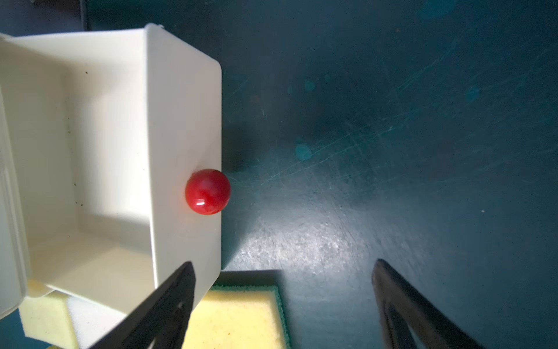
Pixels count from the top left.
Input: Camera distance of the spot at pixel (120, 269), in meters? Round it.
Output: 0.19 m, roughly.
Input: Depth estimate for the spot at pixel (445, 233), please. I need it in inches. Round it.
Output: Its depth is about 5 in.
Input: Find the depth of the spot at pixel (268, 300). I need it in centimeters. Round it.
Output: I'd estimate 16 cm.
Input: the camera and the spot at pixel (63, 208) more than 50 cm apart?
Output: No.
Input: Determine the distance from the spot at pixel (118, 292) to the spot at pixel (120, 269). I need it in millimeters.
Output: About 31 mm.
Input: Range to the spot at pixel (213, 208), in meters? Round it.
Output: It's roughly 0.13 m from the lens.
